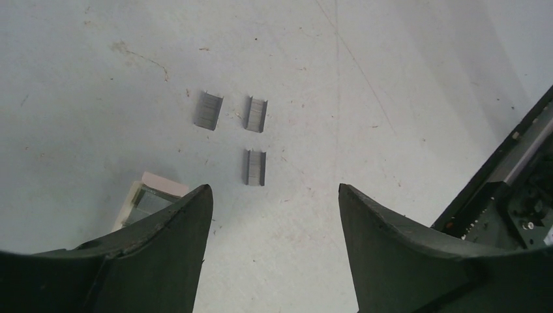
so is the grey staple strip at pixel column 258, row 104 left of the tool tip or what
Return a boolean.
True
What distance separates the grey staple strip at pixel column 258, row 104 from the camera? Use a full sentence.
The depth of the grey staple strip at pixel column 258, row 104 is 22.0 cm.
